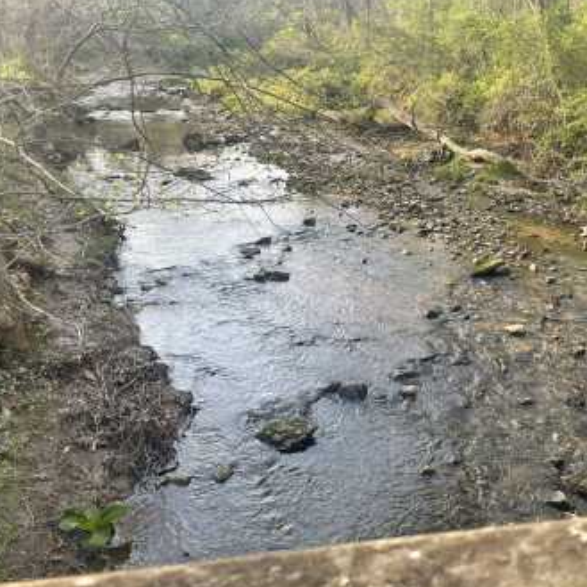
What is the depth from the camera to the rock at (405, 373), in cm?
743.0
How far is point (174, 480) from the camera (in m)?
5.752
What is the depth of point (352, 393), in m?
7.074
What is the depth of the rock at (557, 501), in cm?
549.2
